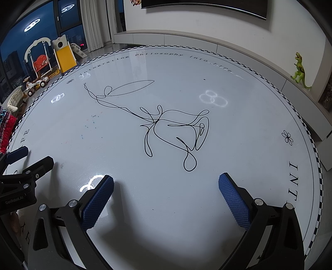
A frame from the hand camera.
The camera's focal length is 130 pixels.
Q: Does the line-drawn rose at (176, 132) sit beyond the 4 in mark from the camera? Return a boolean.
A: True
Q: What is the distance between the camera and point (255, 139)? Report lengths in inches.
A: 5 in.
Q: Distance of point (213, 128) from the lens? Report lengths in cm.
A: 15 cm.
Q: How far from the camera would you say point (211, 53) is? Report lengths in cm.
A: 36 cm.
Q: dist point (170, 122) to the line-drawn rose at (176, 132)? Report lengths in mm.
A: 18 mm.
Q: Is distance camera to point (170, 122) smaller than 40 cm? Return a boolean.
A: True
